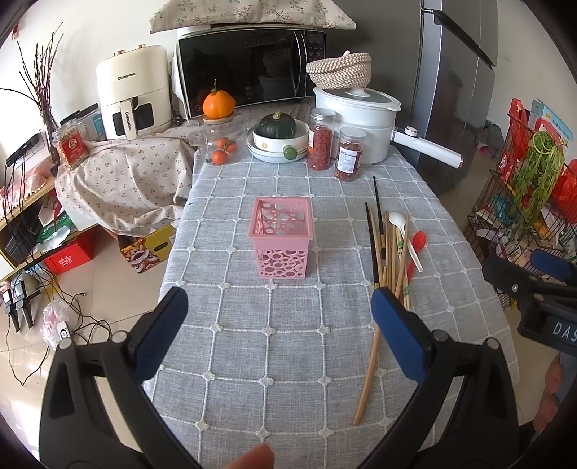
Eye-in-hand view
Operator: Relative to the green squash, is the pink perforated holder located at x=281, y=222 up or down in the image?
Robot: down
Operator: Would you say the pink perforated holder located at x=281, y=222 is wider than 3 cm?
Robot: yes
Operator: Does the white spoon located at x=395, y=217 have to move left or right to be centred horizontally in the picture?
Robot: left
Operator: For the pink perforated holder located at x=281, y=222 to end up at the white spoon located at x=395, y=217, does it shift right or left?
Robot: right
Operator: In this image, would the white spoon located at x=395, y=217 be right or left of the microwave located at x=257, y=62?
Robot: right
